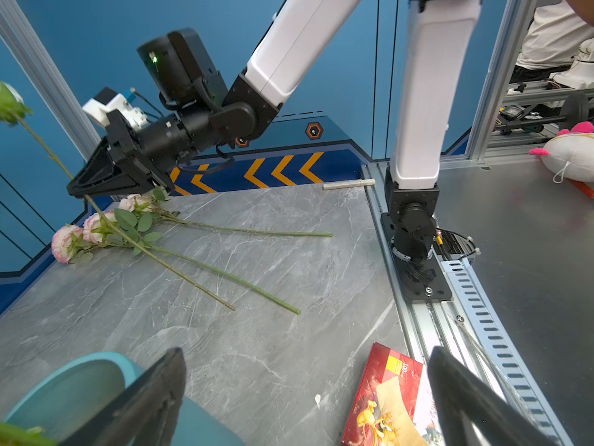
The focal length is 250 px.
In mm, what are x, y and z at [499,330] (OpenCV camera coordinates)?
(279, 137, 332)

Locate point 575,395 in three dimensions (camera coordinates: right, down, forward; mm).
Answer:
(315, 182, 272)

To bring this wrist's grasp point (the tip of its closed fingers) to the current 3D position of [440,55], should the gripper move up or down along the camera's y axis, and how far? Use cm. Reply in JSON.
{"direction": "up", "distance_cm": 20.2}

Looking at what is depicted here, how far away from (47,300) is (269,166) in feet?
1.763

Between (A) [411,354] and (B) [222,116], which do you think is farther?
(A) [411,354]

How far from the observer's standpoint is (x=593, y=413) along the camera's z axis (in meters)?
0.259

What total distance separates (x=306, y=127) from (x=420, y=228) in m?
0.407

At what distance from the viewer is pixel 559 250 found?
406 mm

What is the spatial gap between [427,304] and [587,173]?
0.438 metres

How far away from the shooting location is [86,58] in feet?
1.915

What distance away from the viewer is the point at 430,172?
12.25 inches

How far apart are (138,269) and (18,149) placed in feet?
1.201

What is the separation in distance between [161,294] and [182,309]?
2.46 inches

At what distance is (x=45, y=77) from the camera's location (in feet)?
1.928

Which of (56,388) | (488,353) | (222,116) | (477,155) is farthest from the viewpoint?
(477,155)

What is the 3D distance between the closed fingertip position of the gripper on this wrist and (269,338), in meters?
0.303

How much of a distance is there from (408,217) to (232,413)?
1.070 ft

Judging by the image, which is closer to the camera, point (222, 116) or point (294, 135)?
point (222, 116)

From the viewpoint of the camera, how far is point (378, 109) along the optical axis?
602mm

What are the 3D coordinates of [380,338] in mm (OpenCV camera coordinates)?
(118, 152, 348)

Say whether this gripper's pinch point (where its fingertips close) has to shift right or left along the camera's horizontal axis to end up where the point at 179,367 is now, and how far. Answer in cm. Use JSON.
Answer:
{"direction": "left", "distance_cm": 4.5}

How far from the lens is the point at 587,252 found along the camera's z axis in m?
0.394

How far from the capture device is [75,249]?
55.7 centimetres

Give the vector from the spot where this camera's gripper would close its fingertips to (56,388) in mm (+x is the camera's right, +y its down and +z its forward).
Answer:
(-142, 41, 57)

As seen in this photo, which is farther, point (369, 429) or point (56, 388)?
point (369, 429)

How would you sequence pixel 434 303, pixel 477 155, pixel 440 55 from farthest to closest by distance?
pixel 477 155
pixel 434 303
pixel 440 55

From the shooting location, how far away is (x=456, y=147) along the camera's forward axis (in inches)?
25.51
